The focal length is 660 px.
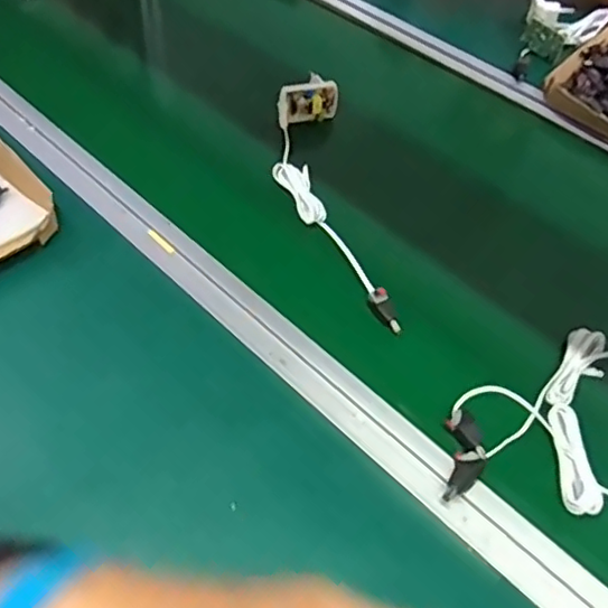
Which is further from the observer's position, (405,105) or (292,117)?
(405,105)

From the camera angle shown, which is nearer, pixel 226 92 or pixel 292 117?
pixel 292 117

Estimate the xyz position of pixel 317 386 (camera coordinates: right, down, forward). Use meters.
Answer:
(0.010, 0.060, 0.484)

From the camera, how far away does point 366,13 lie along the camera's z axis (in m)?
0.86

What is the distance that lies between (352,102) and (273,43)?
0.15 meters

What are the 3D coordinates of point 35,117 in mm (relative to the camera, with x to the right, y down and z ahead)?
(-296, -206, 729)

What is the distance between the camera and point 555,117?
0.75 m

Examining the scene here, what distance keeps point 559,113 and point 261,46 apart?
1.603 ft

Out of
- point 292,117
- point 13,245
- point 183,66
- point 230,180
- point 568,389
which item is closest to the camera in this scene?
point 568,389

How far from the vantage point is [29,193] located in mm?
605

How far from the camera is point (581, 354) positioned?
50.8 cm

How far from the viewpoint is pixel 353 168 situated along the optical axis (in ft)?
3.50

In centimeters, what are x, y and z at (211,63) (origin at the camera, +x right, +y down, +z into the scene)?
(-15.2, -39.3, 107.7)

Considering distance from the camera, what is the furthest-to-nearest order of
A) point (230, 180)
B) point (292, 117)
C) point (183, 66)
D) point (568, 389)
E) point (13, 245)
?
point (183, 66), point (230, 180), point (292, 117), point (13, 245), point (568, 389)

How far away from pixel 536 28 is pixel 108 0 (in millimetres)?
611

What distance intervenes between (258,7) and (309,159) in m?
0.24

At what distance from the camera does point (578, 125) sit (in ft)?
2.38

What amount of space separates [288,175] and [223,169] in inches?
15.11

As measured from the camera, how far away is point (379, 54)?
980 millimetres

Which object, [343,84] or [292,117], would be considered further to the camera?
[343,84]

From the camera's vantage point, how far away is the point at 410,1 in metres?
1.00

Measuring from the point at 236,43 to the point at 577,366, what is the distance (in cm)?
77.1

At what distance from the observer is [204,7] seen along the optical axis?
1.05 meters
